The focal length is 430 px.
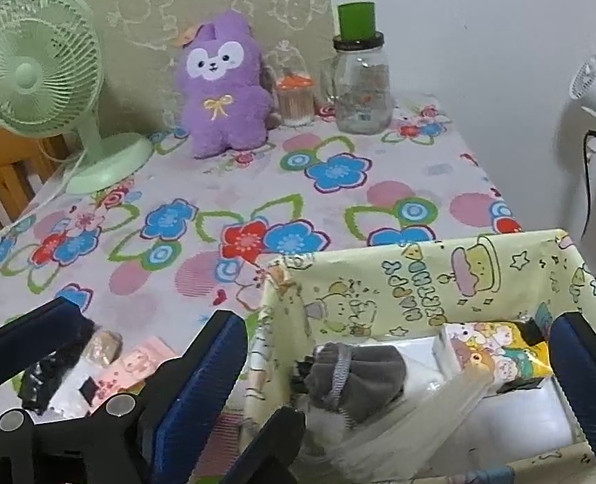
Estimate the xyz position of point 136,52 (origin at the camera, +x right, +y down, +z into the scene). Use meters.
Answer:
(-0.303, -0.318, 0.665)

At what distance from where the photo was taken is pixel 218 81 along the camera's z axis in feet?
1.93

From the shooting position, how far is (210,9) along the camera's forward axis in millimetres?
622

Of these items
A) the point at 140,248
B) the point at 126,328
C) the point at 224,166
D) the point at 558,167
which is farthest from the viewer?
the point at 558,167

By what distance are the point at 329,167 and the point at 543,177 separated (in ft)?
1.81

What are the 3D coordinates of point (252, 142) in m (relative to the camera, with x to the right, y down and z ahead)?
(-0.070, -0.144, 0.617)

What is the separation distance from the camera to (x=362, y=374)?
227 millimetres

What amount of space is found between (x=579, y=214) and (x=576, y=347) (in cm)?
99.6

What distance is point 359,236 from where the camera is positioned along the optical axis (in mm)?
431

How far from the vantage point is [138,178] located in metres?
0.62

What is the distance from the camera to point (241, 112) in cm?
59.7

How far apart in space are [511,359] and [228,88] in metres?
0.52

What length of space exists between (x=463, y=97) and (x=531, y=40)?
17.2 centimetres

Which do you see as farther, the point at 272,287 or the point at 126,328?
the point at 126,328

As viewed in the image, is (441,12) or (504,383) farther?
(441,12)

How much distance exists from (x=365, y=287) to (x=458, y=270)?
6.1 centimetres

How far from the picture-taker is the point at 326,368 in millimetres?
230

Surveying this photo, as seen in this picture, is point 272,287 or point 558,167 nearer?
point 272,287

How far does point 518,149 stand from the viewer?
0.77 meters

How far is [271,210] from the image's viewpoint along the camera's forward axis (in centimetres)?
49.4

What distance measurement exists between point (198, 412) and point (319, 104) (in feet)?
2.20

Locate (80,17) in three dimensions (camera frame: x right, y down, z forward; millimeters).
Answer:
(-300, -271, 448)

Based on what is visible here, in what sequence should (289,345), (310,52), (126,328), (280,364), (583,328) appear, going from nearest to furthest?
(583,328)
(280,364)
(289,345)
(126,328)
(310,52)
